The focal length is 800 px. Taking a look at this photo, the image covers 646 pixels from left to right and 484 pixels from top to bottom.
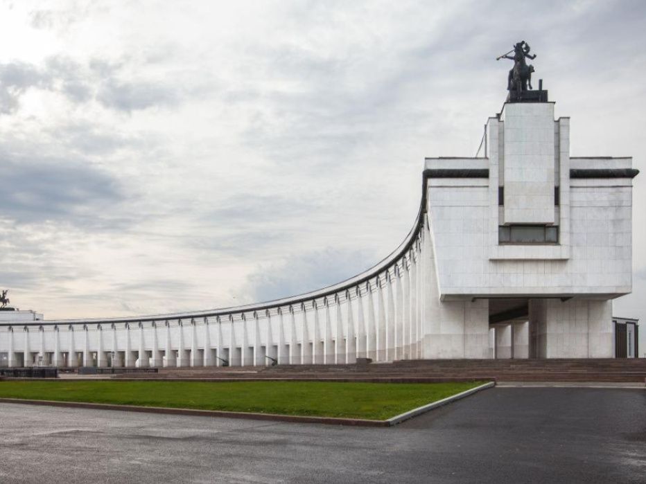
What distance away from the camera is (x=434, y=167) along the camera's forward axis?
49.9 m

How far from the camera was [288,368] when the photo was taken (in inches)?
1994

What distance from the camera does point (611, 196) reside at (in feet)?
162

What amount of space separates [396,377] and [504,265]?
53.3 ft

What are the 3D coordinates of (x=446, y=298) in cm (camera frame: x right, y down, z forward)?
(777, 359, 5060)

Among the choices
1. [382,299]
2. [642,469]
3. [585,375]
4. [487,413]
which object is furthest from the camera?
[382,299]

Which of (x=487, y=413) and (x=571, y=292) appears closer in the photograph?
(x=487, y=413)

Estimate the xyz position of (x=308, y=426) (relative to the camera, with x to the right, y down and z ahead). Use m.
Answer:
(-0.31, 4.08, 17.58)

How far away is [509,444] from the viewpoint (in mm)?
14416

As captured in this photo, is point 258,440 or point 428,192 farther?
point 428,192

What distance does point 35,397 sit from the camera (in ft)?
90.8

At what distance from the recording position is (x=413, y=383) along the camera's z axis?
107ft

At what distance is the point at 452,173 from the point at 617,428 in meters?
33.8

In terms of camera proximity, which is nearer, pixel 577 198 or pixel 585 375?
pixel 585 375

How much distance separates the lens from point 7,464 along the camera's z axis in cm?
1261

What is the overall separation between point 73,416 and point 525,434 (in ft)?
39.4

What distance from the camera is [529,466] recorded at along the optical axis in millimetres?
12018

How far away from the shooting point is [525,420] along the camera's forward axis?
60.1 ft

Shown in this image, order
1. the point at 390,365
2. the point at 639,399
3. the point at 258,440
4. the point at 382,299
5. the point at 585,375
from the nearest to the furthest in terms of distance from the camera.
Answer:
the point at 258,440, the point at 639,399, the point at 585,375, the point at 390,365, the point at 382,299

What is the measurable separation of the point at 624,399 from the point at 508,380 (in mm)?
10251

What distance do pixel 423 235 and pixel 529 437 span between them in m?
42.9

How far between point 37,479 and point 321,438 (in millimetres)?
5765

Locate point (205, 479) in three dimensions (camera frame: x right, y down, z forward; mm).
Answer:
(-1629, 3296, 11021)
